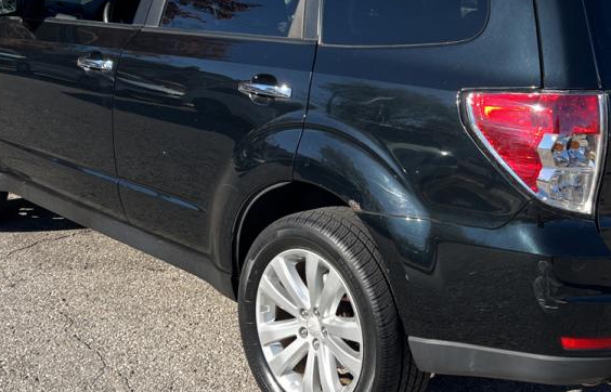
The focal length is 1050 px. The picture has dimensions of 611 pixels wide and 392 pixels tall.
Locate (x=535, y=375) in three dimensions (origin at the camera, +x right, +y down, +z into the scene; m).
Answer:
(0.66, 0.51, 3.04)

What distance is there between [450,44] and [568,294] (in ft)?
2.67

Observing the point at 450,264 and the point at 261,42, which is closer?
the point at 450,264

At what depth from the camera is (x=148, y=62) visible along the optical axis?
163 inches

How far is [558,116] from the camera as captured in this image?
285 cm

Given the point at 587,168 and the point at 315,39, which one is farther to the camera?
the point at 315,39

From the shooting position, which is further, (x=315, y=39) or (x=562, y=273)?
(x=315, y=39)

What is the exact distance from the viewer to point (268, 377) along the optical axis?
3715 mm

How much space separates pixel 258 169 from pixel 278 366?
0.68 metres

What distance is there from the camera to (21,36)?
16.0ft

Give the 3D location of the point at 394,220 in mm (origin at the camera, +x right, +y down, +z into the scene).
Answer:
(271, 72, 3163)

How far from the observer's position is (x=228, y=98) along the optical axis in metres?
3.76

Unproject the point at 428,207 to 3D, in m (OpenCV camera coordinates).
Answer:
(0.36, 0.03, 3.08)

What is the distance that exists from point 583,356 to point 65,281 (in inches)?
109

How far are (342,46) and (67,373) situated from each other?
65.6 inches

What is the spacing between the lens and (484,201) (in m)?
2.97

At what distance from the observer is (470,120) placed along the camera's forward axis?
298 cm

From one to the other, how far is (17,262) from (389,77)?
269cm

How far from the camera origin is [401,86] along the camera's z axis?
317 cm

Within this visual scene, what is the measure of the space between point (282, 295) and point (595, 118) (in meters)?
1.29

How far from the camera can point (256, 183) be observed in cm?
364
